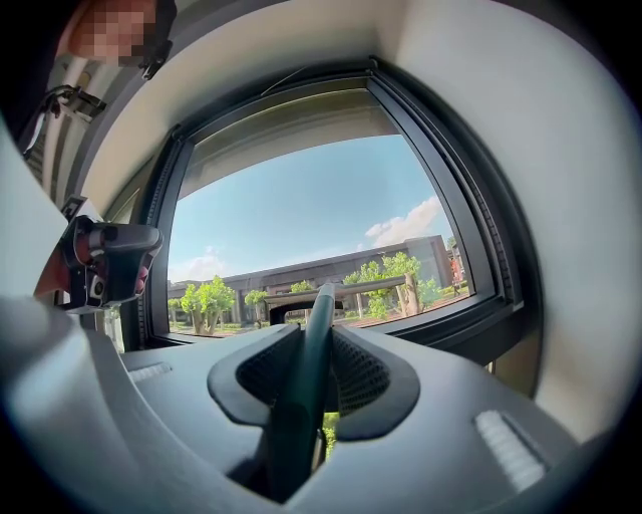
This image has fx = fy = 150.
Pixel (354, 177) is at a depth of 15.4 inches.
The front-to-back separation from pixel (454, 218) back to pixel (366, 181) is 5.2 inches.
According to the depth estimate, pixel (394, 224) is 13.6 inches from the camera.
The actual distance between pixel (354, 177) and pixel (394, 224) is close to 6.7 inches.
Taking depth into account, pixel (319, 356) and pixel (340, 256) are 11.1 inches apart.
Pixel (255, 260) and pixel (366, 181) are 14.6 inches apart.
